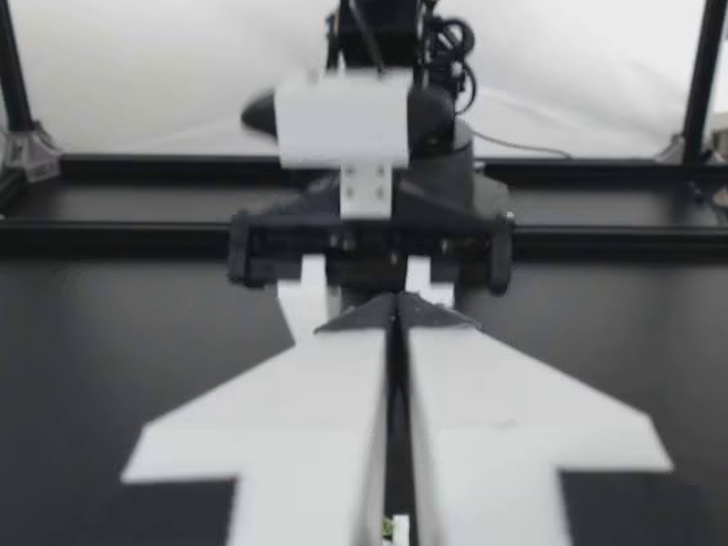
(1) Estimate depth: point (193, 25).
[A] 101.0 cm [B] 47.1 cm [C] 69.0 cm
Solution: [A]
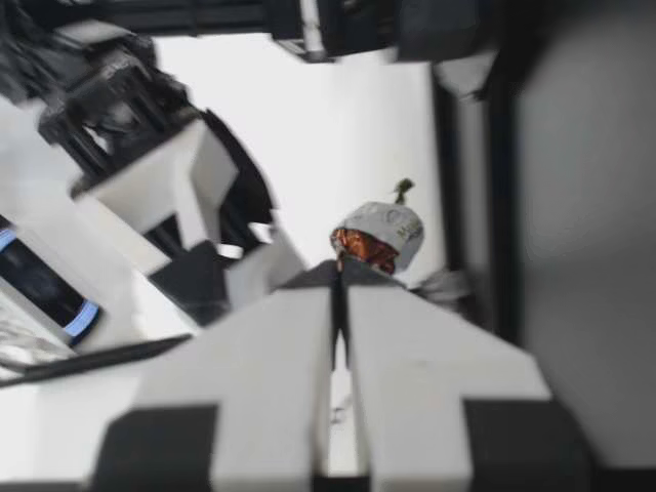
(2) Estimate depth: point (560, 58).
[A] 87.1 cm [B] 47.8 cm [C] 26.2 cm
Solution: [B]
